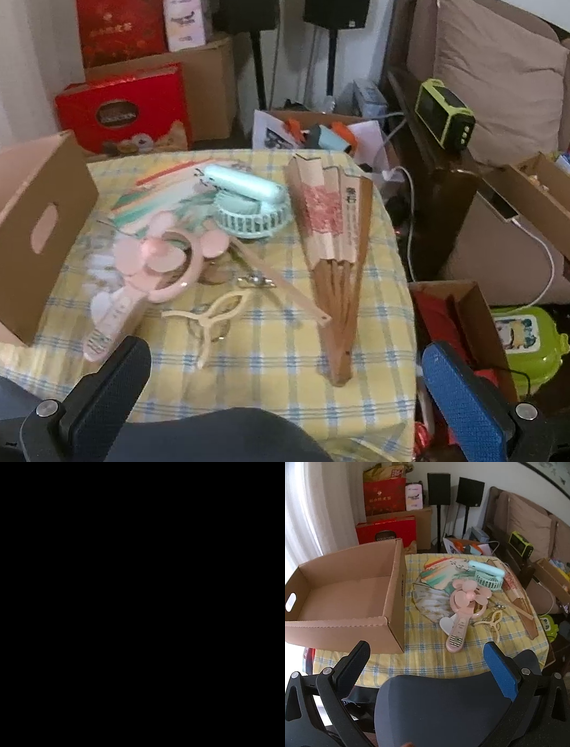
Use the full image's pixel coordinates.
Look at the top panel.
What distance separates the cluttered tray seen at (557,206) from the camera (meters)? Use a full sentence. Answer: From where the picture was taken, the cluttered tray seen at (557,206) is about 0.572 m away.
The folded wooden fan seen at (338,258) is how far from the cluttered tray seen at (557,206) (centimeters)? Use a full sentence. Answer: As the crow flies, the cluttered tray seen at (557,206) to the folded wooden fan seen at (338,258) is 64.6 cm.
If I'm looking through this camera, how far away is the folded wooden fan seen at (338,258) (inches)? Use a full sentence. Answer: Along the camera's viewing axis, the folded wooden fan seen at (338,258) is 12.4 in out.
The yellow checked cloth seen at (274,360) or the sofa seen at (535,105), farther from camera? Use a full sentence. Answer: Between the yellow checked cloth seen at (274,360) and the sofa seen at (535,105), the one lying at greater depth is the sofa.
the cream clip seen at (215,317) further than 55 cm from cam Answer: No.
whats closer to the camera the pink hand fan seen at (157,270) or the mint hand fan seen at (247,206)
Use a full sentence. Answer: In this photo, of the pink hand fan seen at (157,270) and the mint hand fan seen at (247,206), the one closer to the camera is the pink hand fan.
